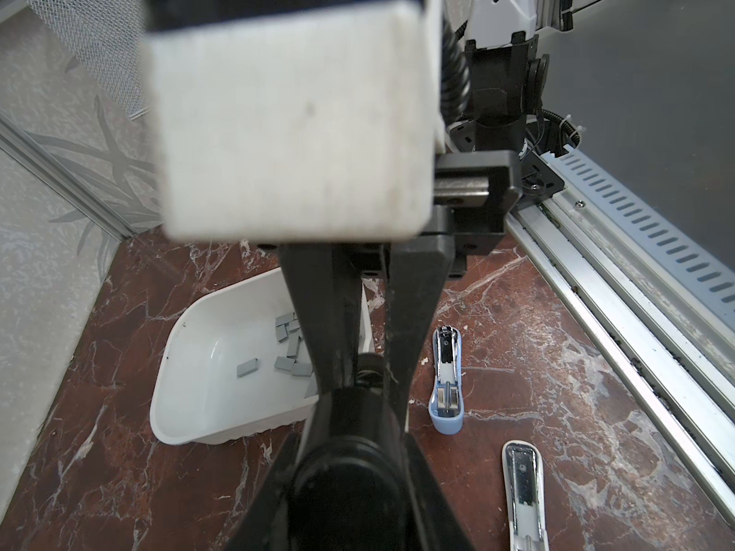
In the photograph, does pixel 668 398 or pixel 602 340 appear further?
pixel 602 340

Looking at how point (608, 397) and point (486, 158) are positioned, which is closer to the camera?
point (486, 158)

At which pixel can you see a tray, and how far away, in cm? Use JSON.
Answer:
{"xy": [172, 368], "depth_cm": 34.8}

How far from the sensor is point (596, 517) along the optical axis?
0.23 m

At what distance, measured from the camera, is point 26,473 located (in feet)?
1.30

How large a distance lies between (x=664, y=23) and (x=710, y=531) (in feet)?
2.18

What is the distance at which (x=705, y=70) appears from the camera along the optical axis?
435mm

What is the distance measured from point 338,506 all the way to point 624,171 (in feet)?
1.56

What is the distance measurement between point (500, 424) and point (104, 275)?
769 millimetres

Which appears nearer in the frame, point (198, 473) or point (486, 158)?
point (486, 158)

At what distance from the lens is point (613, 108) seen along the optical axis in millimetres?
450

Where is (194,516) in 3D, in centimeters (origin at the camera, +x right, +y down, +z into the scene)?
(-17.7, 22.8, 30.6)

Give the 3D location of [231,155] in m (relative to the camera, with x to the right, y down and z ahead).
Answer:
(-0.016, -0.013, 0.036)

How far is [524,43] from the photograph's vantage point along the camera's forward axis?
0.31 m

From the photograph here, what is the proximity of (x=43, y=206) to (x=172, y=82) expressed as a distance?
834mm

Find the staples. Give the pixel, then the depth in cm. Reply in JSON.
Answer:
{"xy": [290, 341], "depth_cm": 38.0}

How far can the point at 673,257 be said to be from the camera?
0.32m

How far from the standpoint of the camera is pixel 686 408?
25.1 cm

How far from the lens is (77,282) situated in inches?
23.41
